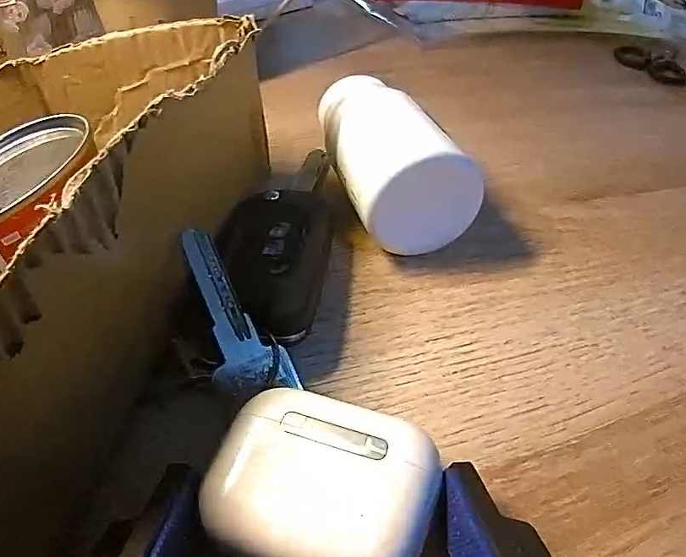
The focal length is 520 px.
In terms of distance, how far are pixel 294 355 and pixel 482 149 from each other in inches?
5.56

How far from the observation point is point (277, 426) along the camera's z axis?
10.9 cm

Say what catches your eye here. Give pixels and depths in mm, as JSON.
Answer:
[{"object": "box", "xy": [90, 324], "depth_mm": 106}, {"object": "white earbud case", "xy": [319, 494], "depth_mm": 98}, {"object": "black car key fob", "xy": [281, 257], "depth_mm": 159}, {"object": "white bottle", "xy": [403, 164], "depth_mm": 155}]

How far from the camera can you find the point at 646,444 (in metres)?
0.13

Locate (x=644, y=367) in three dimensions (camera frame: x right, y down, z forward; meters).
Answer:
(0.097, 0.026, 0.146)

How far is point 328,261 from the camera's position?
0.552 ft

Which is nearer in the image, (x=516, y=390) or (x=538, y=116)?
(x=516, y=390)

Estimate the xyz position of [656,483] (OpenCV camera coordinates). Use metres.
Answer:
(0.089, 0.054, 0.119)

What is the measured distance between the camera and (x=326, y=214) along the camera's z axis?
0.580ft

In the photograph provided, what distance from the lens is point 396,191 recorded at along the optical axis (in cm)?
15.9

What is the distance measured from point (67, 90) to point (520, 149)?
0.21 metres

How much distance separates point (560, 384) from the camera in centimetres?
14.4

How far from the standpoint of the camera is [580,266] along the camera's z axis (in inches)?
7.03

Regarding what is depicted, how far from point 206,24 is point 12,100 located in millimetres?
101

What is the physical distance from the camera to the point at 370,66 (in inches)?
12.08

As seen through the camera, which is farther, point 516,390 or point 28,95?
point 28,95

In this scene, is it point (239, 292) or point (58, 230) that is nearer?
point (58, 230)
